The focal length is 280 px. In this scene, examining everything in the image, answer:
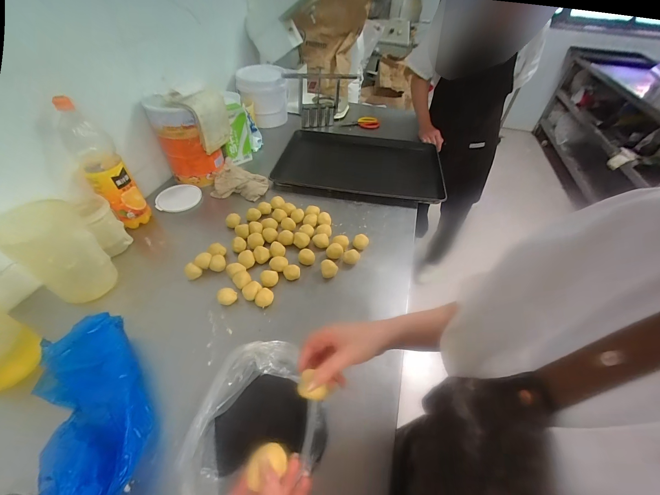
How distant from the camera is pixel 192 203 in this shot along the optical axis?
2.931 feet

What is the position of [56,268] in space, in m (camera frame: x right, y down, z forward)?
(-0.533, 0.040, 0.549)

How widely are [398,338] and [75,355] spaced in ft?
1.807

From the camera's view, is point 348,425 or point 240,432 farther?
point 348,425

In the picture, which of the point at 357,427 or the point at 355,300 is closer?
the point at 357,427

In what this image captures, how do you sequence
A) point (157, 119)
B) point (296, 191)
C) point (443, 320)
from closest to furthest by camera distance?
point (443, 320) → point (157, 119) → point (296, 191)

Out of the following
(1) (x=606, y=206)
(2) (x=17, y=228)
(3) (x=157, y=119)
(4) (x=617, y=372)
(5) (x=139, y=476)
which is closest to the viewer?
(4) (x=617, y=372)

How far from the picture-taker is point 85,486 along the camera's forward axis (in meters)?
0.356

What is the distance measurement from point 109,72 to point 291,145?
0.679m

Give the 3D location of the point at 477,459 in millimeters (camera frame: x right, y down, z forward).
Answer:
(128, 184, 245)

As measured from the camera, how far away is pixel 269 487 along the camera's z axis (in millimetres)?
283

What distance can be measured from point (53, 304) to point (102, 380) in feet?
0.900

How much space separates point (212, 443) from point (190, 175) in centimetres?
78.4

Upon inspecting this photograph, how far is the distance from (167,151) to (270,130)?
0.544m

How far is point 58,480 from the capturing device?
0.356 meters

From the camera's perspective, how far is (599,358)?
19.0cm

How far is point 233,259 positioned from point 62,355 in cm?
36.6

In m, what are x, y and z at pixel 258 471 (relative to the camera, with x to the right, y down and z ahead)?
(-0.076, 0.238, 0.299)

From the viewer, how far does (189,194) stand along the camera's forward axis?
35.60 inches

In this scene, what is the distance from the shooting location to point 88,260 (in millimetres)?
590

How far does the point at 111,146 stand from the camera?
0.701 metres

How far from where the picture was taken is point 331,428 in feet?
1.664

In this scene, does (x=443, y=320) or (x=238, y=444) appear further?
(x=238, y=444)
